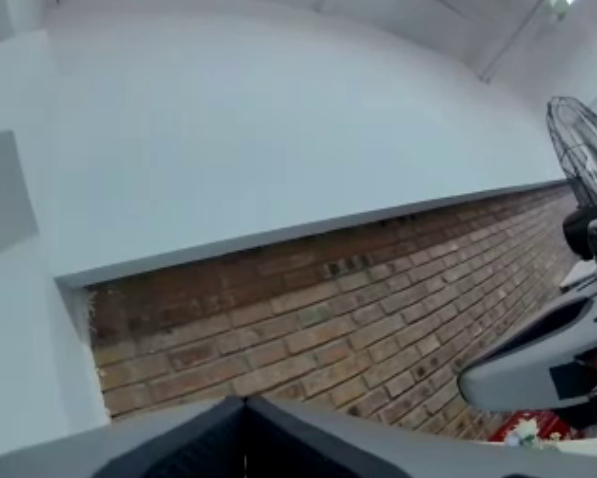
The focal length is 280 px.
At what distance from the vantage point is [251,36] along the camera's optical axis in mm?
1283

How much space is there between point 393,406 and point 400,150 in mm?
974

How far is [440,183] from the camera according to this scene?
1210 millimetres

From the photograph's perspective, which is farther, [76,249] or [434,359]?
[434,359]

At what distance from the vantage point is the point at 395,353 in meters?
0.88

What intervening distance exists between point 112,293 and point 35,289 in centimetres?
24.6

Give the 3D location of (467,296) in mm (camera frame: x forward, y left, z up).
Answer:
(1159, -727, -234)

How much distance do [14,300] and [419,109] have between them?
1.90 metres

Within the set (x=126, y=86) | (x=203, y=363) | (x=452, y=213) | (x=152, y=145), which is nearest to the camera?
(x=203, y=363)

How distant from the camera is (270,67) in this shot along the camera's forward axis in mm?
1163

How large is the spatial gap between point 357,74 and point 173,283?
142.0 cm

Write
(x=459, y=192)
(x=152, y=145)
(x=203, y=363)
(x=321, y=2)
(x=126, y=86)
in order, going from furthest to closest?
(x=321, y=2) > (x=459, y=192) > (x=126, y=86) > (x=152, y=145) > (x=203, y=363)

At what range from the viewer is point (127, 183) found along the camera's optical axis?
0.62 metres

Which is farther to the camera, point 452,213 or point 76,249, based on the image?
point 452,213

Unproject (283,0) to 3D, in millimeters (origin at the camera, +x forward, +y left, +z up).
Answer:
(1749, 40, 1707)

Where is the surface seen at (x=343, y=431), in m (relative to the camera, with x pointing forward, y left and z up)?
(0.077, -0.016, -0.058)

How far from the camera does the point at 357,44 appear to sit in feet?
5.85

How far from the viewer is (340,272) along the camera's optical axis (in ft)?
3.10

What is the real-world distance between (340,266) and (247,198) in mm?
399

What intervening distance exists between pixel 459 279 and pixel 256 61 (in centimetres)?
128.2

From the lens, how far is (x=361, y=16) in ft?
7.00

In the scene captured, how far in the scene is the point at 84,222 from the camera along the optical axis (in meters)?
0.53

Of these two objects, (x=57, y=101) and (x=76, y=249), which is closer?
(x=76, y=249)
